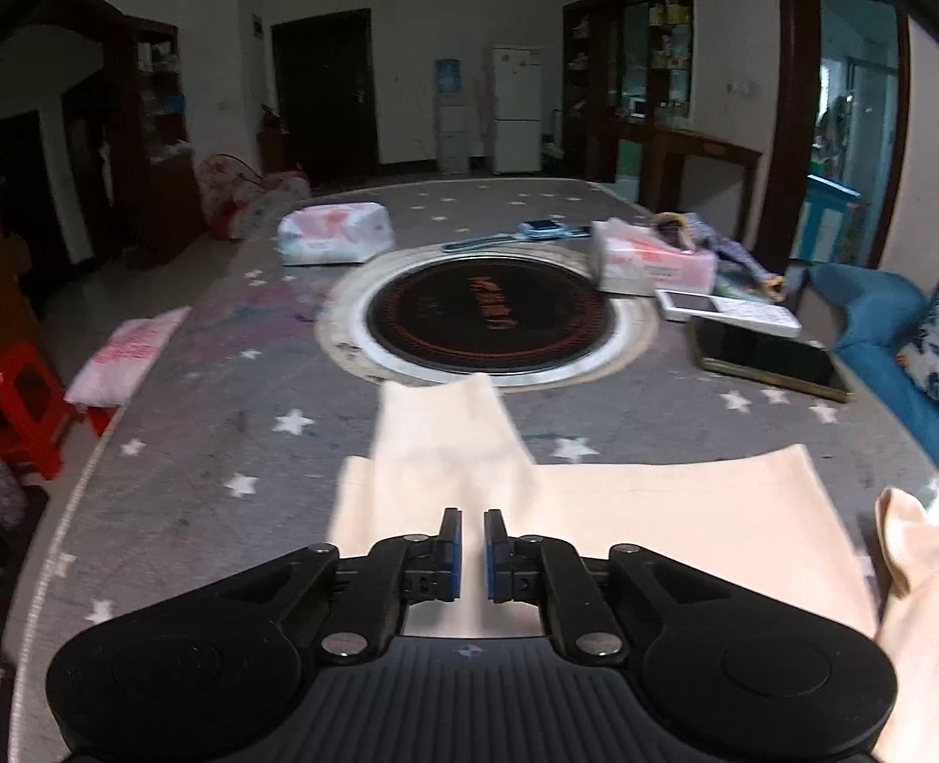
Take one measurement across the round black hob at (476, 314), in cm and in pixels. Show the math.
True span ~ 22.5 cm
Edges: (367, 314), (613, 314)
Span in the image = 613 - 367 = 246 px
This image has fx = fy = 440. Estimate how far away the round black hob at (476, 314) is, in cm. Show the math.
Distance from the camera = focal length * true span / span in the image = 440 * 22.5 / 246 = 40.2 cm
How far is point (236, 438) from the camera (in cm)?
26.2
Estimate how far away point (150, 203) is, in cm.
234.5
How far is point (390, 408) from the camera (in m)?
0.266
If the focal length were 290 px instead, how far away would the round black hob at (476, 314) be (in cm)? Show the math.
Distance from the camera = focal length * true span / span in the image = 290 * 22.5 / 246 = 26.5 cm
